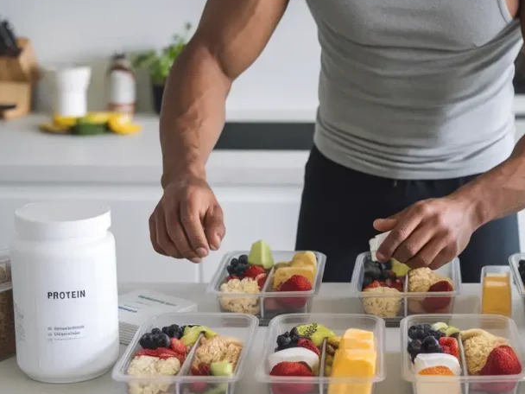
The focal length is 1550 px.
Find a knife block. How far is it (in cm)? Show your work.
Pixel: (9, 82)
Edge pixels: (2, 118), (18, 38)
Span in the image = sqrt((18 - 2)^2 + (118 - 38)^2) = 82 px
True span: about 17.5 cm
Distance from the camera = focal length * true span / span in the image = 1550 * 17.5 / 82 = 330.8 cm
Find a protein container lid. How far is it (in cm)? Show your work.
Pixel: (61, 219)
Edge pixels: (15, 221), (110, 218)
Span in the image = sqrt((110 - 15)^2 + (221 - 218)^2) = 95 px
True span: about 9.9 cm
Distance from the camera = focal length * true span / span in the image = 1550 * 9.9 / 95 = 161.5 cm
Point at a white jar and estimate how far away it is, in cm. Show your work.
Pixel: (64, 291)
Edge pixels: (60, 201), (68, 381)
Span in the image = sqrt((68 - 60)^2 + (381 - 201)^2) = 180 px
True span: about 19.1 cm
Distance from the camera = focal length * true span / span in the image = 1550 * 19.1 / 180 = 164.5 cm
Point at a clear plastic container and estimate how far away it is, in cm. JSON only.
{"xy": [186, 381], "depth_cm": 161.0}
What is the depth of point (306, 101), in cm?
345.0
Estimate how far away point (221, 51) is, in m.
2.064
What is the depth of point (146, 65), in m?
3.417
